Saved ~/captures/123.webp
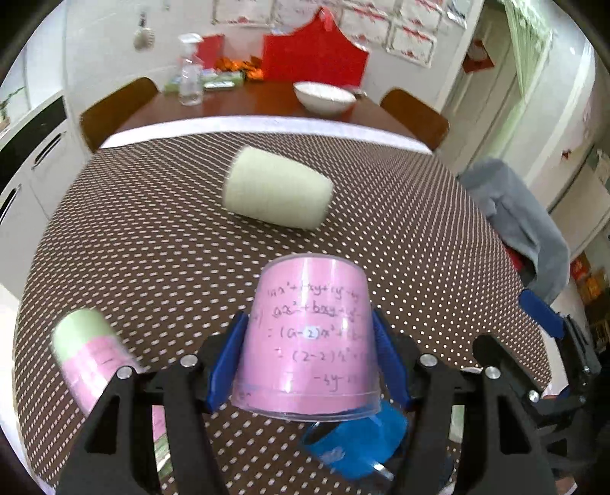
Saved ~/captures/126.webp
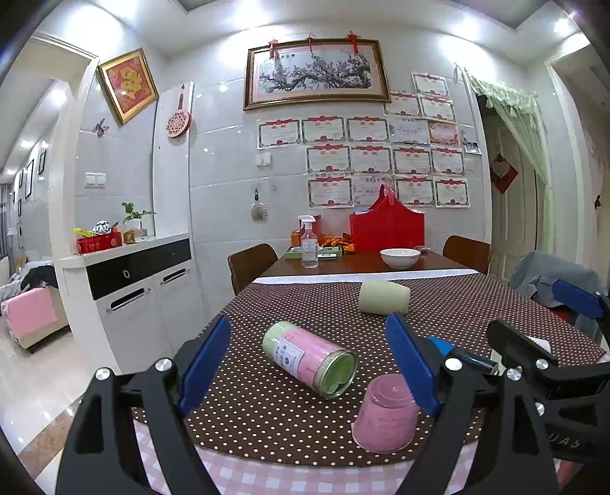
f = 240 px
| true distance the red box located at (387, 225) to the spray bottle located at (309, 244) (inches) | 19.3 |
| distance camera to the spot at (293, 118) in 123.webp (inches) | 19.0 |
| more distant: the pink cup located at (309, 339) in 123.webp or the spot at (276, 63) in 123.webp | spot at (276, 63) in 123.webp |
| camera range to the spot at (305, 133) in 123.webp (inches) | 17.3 |
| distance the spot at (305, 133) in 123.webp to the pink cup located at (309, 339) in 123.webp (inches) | 17.9 |
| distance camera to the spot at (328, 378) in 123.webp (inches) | 2.9 |
